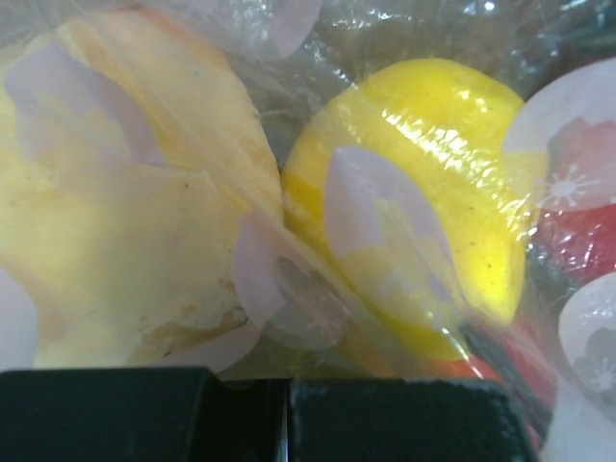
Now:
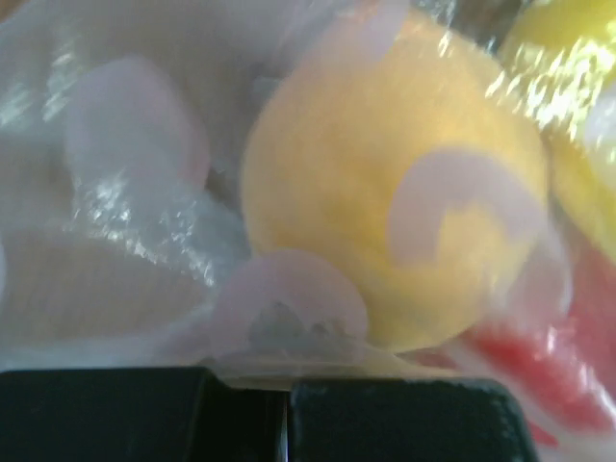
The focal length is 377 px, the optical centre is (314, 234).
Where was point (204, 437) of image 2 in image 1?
on the gripper
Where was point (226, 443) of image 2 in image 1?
on the gripper
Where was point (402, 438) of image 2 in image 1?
on the gripper
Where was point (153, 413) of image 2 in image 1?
on the gripper
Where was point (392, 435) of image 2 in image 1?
on the gripper
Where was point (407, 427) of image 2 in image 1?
on the gripper
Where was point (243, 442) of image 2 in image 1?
on the gripper
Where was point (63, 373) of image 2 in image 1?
on the gripper
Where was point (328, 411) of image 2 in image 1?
on the gripper
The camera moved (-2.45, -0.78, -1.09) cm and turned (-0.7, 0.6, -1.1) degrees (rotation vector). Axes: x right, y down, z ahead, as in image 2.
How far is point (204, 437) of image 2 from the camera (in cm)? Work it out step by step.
In image 1: it moves with the camera, so can't triangulate
Depth by eye ≈ 3.9 cm
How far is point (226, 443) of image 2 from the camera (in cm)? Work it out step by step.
In image 1: it moves with the camera, so can't triangulate
Depth by eye ≈ 4.9 cm
